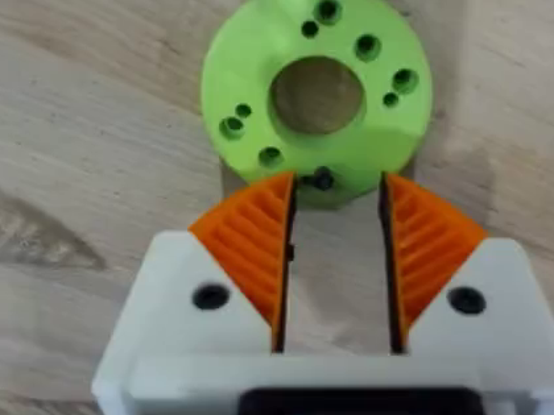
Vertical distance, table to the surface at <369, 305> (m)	0.000
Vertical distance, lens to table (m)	0.202
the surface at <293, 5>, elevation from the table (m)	0.035
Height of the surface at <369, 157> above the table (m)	0.033
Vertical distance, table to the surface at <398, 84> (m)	0.024
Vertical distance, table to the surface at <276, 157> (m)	0.029
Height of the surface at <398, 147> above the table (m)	0.032
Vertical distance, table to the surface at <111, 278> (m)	0.000
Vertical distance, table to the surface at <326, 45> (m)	0.033
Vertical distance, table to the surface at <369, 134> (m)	0.033
